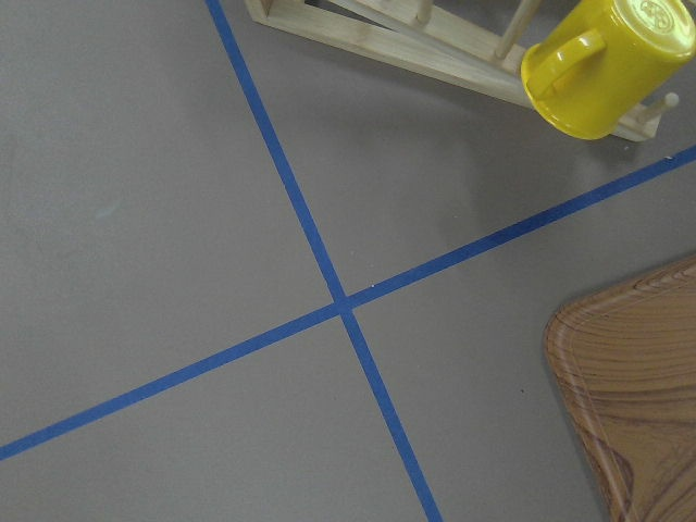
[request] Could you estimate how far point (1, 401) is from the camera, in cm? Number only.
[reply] 39.7
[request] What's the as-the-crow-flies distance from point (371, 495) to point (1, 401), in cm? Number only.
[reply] 29.9
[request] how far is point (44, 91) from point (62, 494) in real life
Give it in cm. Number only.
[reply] 31.8
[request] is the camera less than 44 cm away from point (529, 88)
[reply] Yep.
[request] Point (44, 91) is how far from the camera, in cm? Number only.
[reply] 40.1
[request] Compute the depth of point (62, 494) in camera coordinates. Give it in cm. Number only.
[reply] 39.2
